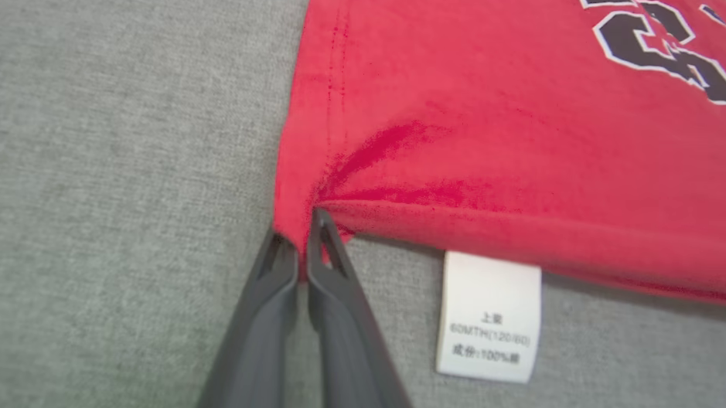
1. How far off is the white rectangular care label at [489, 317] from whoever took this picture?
9.9 centimeters
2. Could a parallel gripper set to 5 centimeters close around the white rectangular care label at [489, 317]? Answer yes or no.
Yes
